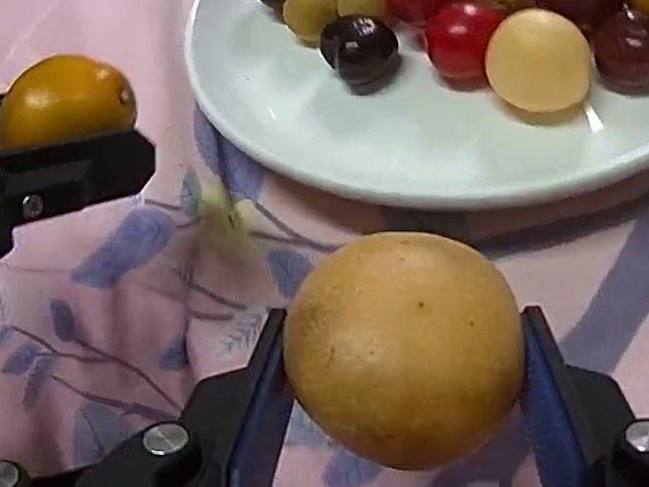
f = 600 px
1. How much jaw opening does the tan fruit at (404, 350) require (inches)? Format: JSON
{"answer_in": 1.7}
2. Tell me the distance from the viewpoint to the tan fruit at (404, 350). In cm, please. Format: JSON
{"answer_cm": 9.7}
